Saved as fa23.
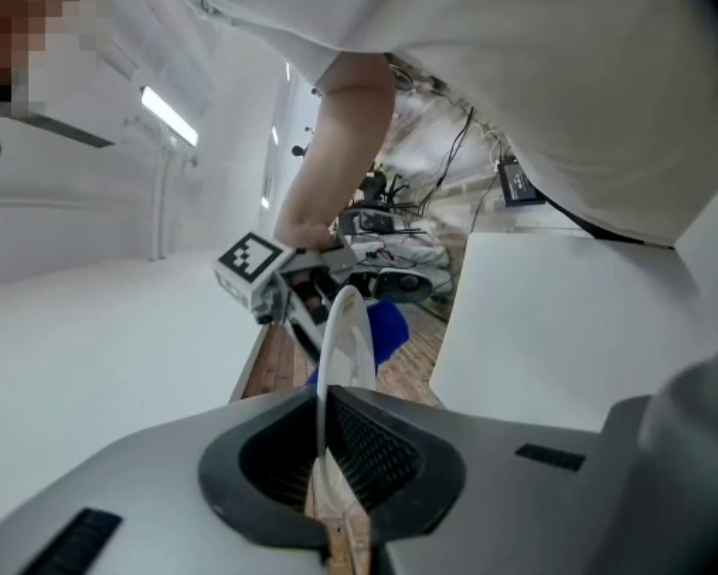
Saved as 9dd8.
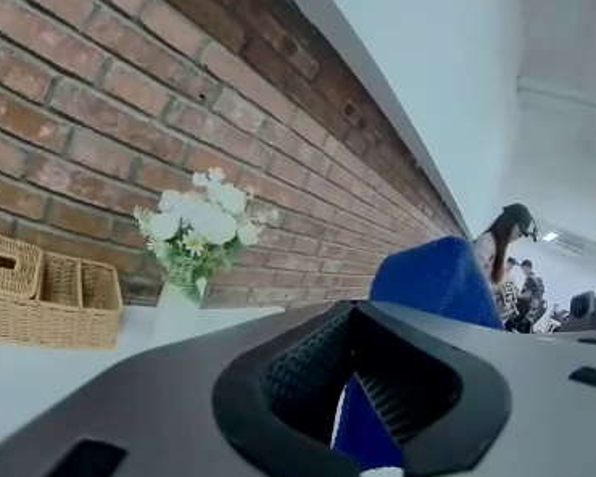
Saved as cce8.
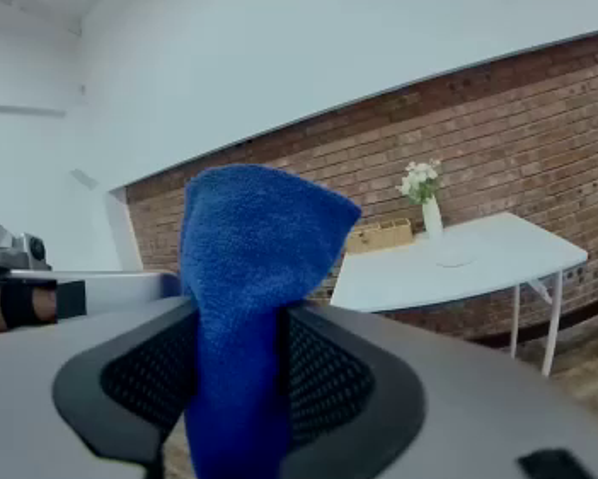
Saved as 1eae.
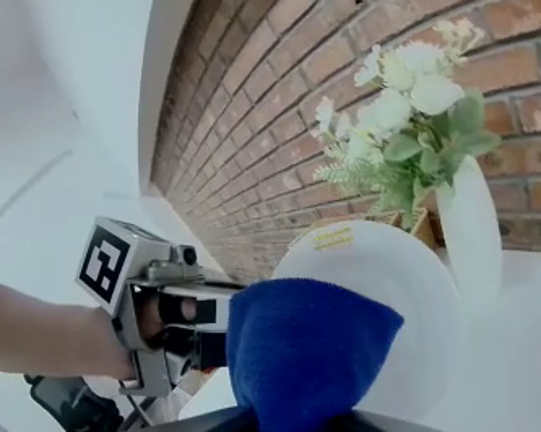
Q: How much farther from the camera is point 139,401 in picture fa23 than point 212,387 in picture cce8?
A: 16.8 centimetres.
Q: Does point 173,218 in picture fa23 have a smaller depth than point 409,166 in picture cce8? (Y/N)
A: N.
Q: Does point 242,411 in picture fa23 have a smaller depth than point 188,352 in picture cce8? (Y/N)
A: Y.
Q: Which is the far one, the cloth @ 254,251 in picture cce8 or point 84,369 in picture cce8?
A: The cloth @ 254,251 in picture cce8.
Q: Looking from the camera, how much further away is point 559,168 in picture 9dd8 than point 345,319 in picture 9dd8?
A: 189.5 centimetres.
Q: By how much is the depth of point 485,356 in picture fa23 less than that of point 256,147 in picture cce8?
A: 77.1 centimetres.
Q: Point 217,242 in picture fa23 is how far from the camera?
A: 311.8 centimetres.
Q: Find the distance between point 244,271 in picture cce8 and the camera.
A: 10.1 centimetres.
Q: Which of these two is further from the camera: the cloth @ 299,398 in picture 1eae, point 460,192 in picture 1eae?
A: Point 460,192 in picture 1eae.
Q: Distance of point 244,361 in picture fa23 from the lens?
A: 53.1 centimetres.
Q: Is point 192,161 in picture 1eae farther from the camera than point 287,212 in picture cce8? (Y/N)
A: Y.
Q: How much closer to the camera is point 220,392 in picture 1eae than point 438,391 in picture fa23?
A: 34.5 centimetres.
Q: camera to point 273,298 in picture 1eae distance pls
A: 10.7 centimetres.
